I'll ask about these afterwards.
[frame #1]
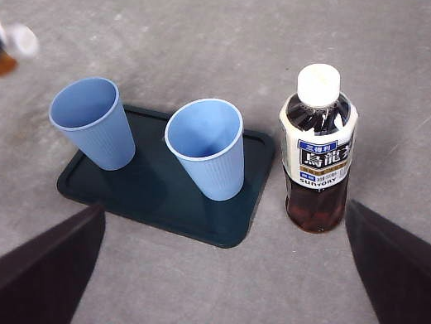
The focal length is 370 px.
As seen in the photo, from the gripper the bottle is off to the right.
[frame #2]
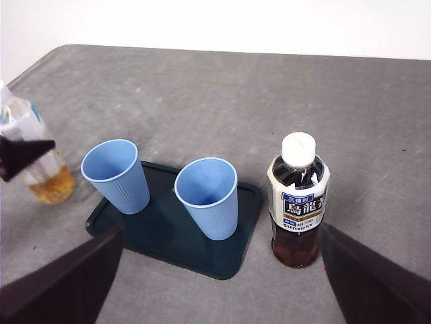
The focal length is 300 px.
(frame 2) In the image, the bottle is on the right.
